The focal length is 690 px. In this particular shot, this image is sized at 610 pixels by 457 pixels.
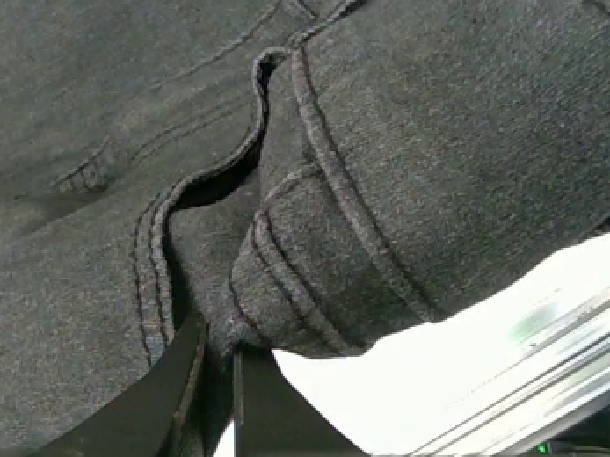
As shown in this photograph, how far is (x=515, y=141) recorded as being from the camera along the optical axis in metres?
0.12

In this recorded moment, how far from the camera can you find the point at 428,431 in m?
0.33

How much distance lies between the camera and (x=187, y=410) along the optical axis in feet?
0.30

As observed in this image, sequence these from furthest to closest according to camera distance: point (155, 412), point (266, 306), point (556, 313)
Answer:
point (556, 313) > point (266, 306) > point (155, 412)

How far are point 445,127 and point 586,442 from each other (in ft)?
0.75

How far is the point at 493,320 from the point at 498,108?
0.19 metres

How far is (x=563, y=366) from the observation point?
308 mm

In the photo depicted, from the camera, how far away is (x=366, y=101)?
0.14m

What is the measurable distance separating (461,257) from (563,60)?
0.04 m

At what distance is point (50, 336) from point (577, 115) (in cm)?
13.3

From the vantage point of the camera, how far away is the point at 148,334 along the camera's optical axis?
160 millimetres

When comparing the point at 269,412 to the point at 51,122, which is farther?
the point at 51,122

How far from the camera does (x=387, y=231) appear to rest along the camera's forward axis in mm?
125

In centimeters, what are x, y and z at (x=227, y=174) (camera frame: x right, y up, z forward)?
(-2.0, 1.4, 17.7)

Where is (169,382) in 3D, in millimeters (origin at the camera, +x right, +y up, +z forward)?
(-20, -23, 102)

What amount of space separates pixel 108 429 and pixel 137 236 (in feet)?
0.31

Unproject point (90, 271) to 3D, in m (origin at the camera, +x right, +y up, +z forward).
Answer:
(-0.056, -0.011, 0.175)

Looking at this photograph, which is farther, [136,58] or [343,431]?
[343,431]

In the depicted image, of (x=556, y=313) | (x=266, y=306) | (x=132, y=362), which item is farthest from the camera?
(x=556, y=313)

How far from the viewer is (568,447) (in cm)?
30.4

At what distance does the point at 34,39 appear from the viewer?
259 millimetres

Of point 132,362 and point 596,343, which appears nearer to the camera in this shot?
point 132,362

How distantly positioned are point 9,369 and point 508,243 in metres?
0.13
